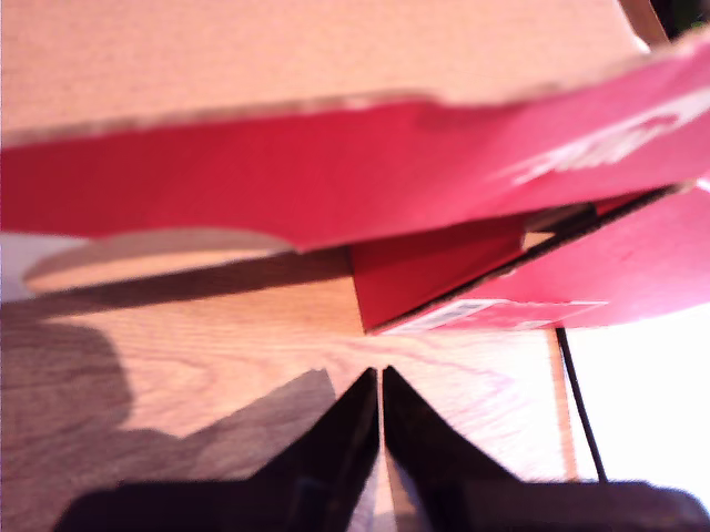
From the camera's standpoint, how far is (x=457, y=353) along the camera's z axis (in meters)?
0.211

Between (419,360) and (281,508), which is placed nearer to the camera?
(281,508)

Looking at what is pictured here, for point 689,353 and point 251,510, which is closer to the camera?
point 251,510

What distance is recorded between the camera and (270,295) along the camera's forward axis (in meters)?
0.166

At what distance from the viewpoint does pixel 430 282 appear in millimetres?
141

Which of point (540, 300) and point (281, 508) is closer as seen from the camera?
point (281, 508)

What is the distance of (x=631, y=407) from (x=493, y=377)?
0.111m

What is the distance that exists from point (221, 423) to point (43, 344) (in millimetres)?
48

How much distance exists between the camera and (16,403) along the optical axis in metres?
0.113

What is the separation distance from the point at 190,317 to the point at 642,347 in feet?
0.925

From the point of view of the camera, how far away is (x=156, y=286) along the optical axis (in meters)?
0.144

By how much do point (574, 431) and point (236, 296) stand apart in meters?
0.174

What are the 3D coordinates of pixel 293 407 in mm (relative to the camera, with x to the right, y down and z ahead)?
(-23, 41, 155)

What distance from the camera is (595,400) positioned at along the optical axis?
0.845ft

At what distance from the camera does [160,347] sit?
0.137m

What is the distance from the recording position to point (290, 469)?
0.272 feet

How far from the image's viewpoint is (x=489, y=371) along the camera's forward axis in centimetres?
22.0

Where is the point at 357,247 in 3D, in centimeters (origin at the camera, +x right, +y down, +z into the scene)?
(-0.4, -1.0, 18.2)

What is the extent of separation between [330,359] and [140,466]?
0.066 metres

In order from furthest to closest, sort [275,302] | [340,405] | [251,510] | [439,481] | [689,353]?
[689,353] > [275,302] > [340,405] > [439,481] > [251,510]

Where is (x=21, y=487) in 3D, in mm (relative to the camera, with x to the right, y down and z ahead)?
(-74, 46, 108)

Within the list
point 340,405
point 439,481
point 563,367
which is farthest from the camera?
point 563,367
